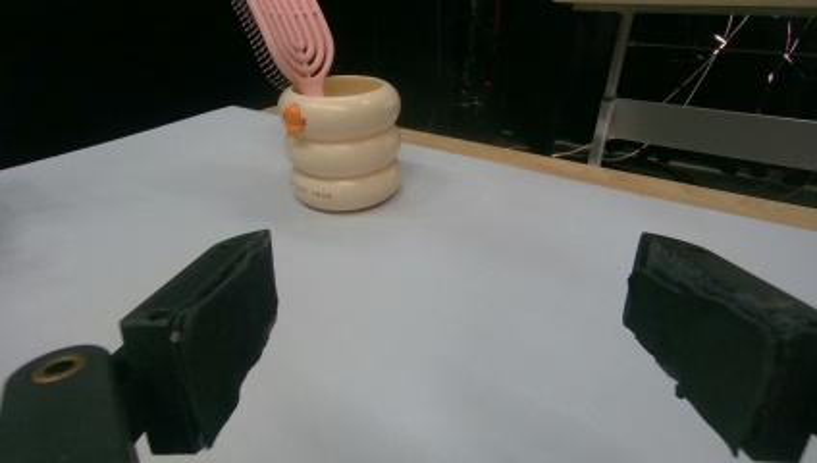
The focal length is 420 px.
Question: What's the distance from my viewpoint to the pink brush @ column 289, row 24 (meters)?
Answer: about 0.338 m

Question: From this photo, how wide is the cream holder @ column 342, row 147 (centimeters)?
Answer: about 9.5 cm

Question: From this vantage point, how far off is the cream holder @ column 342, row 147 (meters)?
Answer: about 0.334 m

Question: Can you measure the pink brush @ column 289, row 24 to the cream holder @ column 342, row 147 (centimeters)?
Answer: about 11.0 cm

